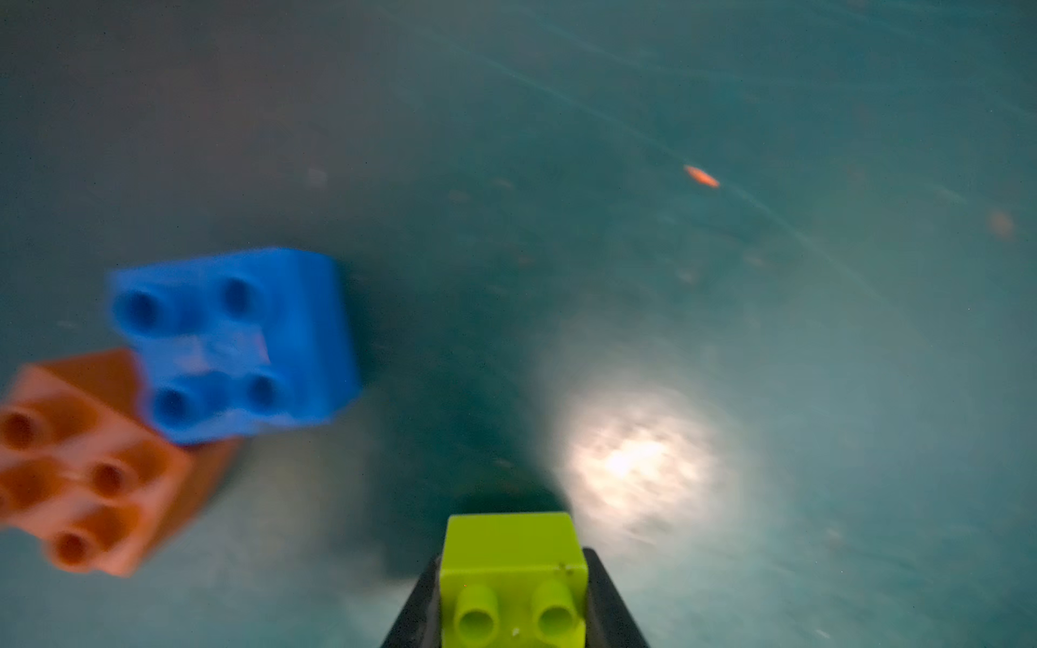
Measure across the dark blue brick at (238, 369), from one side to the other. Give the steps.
Actual size ≈ 3.3 cm
Edges: (220, 255), (249, 434)
Apparent size = √((249 − 220)² + (434 − 255)²) = 181 px
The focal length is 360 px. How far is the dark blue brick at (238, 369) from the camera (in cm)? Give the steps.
Distance from the camera = focal length × actual size ÷ apparent size = 360 × 3.3 ÷ 181 = 6.6 cm
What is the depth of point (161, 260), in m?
0.082
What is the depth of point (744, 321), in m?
0.091
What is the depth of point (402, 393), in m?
0.090
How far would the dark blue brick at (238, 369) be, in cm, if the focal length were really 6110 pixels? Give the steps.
Distance from the camera = focal length × actual size ÷ apparent size = 6110 × 3.3 ÷ 181 = 111.4 cm
